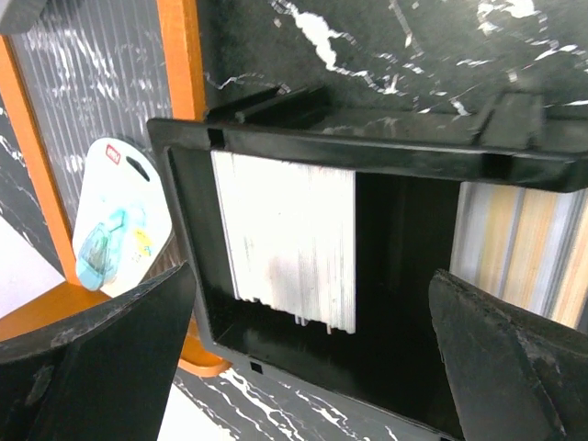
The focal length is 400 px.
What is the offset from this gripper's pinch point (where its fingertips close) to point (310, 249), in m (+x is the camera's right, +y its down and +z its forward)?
(0.001, -0.007, 0.015)

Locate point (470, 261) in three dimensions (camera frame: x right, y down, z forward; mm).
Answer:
(63, 15, 137)

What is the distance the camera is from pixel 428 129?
13.7cm

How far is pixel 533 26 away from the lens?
0.141 meters

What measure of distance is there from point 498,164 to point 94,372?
10.8 cm

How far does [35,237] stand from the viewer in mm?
437

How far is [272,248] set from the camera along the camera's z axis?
0.173 m

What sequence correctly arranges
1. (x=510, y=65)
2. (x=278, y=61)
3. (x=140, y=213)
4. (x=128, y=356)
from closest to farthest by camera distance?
1. (x=128, y=356)
2. (x=510, y=65)
3. (x=278, y=61)
4. (x=140, y=213)

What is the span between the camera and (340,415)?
306 mm

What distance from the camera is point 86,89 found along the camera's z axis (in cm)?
27.3

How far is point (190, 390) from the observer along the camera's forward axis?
41.7cm

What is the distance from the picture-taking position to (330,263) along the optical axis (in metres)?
0.163

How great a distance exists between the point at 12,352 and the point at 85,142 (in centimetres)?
26.3

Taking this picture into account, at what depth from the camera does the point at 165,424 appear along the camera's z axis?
1.620 feet

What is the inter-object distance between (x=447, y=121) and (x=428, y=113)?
0.084 feet

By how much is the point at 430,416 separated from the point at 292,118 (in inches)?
5.36

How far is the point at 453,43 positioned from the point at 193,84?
0.125 m

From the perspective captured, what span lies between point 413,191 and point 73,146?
0.254 m

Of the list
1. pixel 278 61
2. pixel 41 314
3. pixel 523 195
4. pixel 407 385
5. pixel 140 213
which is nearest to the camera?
pixel 523 195

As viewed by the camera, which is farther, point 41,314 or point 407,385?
point 41,314

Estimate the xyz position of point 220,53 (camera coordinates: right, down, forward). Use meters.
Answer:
(-0.039, -0.089, 0.215)

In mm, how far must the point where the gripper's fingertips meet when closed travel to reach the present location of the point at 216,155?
58

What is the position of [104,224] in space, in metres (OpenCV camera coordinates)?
(-0.137, 0.003, 0.294)

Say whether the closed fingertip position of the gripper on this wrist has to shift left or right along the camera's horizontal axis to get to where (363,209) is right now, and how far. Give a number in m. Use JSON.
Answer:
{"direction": "right", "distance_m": 0.022}

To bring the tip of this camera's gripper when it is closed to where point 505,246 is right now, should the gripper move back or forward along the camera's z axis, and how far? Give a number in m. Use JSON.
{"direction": "back", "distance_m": 0.021}

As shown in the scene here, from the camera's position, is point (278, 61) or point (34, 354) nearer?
point (34, 354)

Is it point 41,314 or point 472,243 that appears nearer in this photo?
point 472,243
